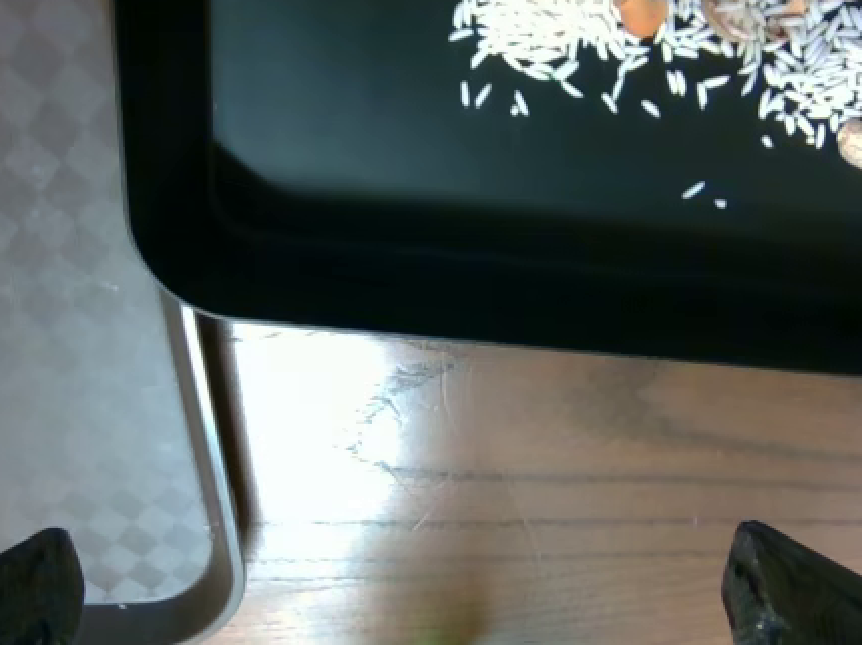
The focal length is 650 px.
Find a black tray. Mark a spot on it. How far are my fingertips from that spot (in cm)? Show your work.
Where the fingertips would meet: at (388, 584), depth ≈ 9.5 cm
Black tray: at (348, 203), depth ≈ 19.1 cm
Ahead = object depth - fingertip depth = 19.1 - 9.5 = 9.6 cm
Right of the fingertips ≈ -1.2 cm
Down from the fingertips ≈ -7.6 cm
Straight-line distance = √(ahead² + right² + down²) = √(9.6² + (-1.2)² + (-7.6)²) = 12.3 cm
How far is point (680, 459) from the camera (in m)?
0.23
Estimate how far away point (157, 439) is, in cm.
22.6
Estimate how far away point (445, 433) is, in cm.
22.9
